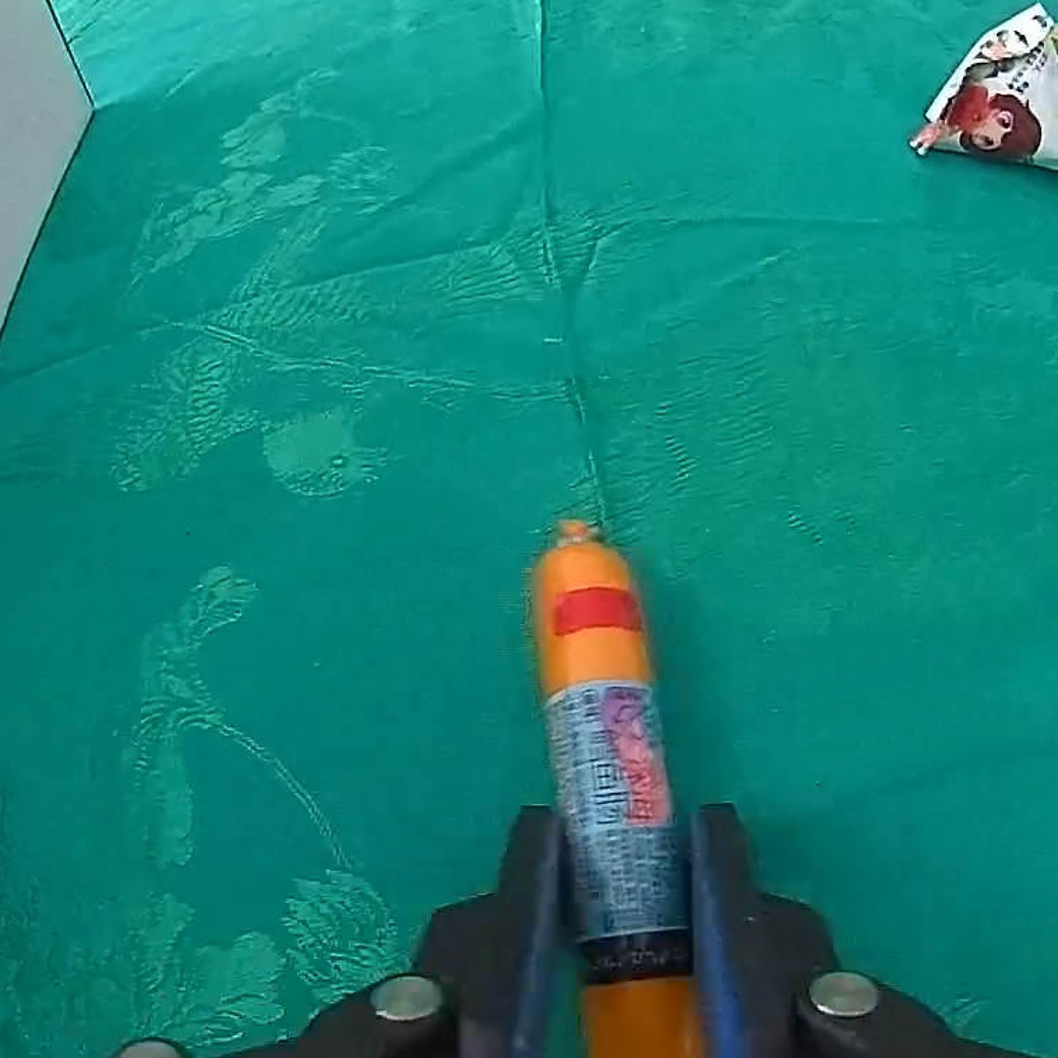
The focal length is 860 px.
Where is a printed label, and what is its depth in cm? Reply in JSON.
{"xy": [606, 751], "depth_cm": 12.1}
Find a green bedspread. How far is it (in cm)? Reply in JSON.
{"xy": [489, 203], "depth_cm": 19.1}
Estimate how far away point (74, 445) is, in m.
0.163
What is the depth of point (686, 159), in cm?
19.7
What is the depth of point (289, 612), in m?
0.145
